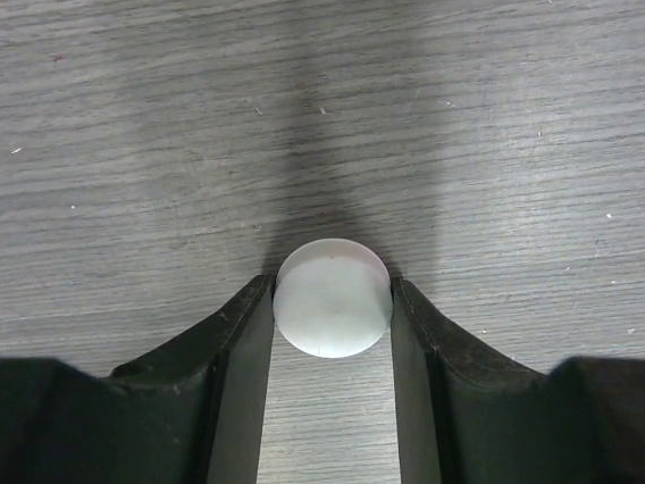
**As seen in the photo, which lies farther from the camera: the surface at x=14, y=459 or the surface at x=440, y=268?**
The surface at x=440, y=268

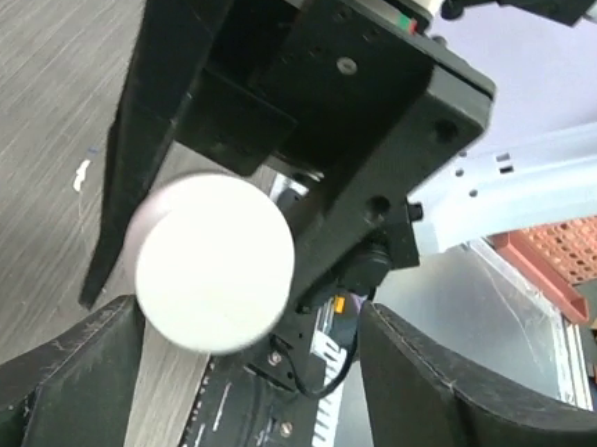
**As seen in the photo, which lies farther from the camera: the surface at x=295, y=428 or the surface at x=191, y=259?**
The surface at x=295, y=428

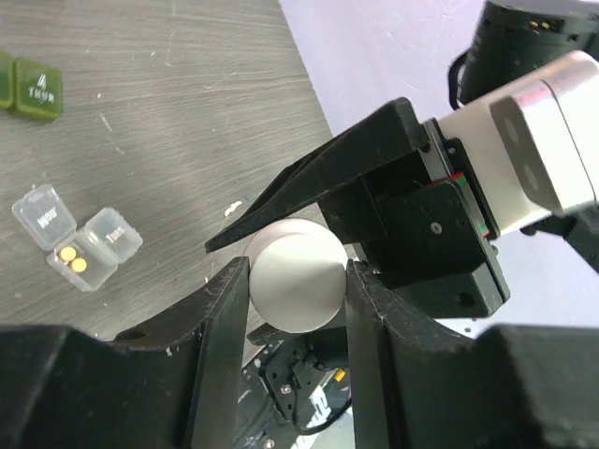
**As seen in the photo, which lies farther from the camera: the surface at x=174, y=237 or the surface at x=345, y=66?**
The surface at x=345, y=66

